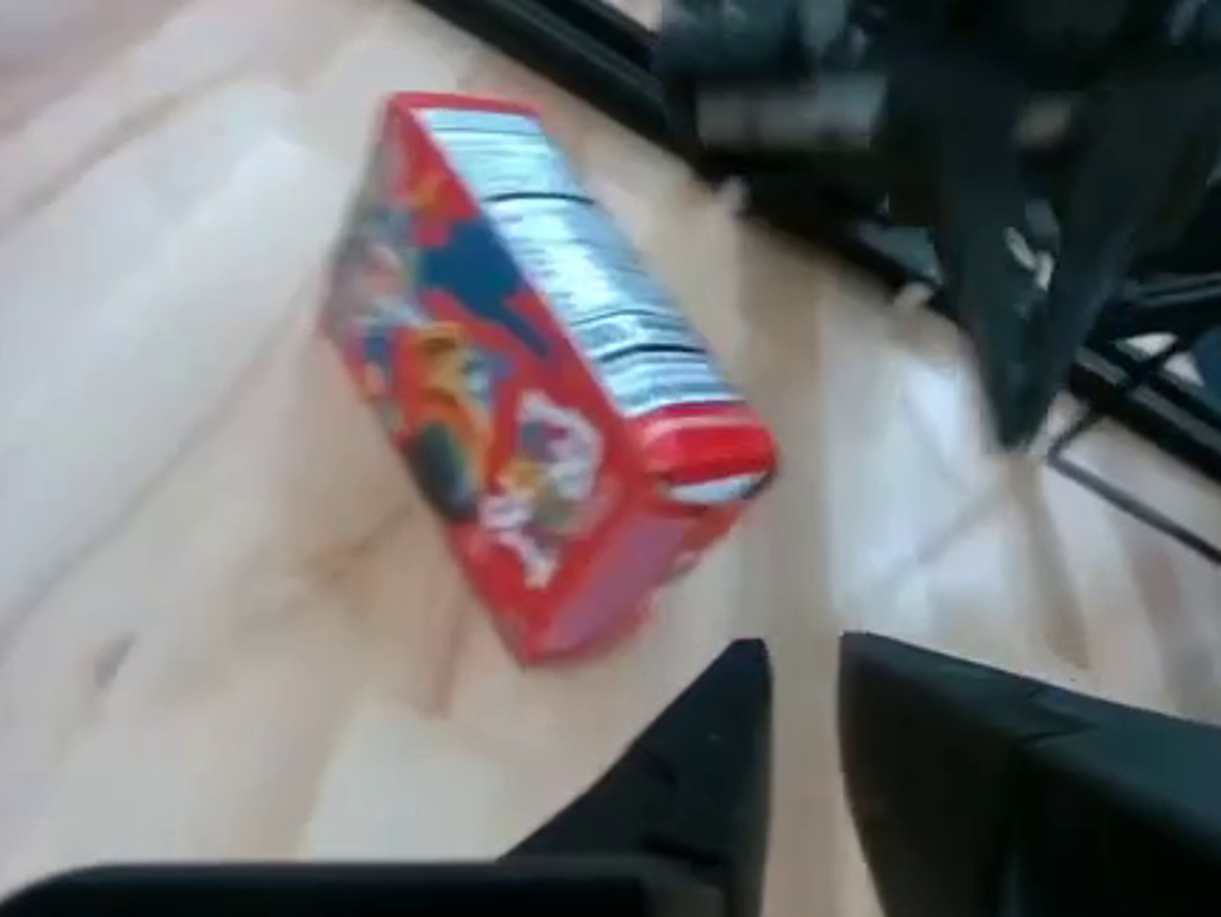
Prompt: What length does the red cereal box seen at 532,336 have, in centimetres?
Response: 13.0 cm

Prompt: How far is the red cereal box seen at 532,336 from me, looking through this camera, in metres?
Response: 0.204 m

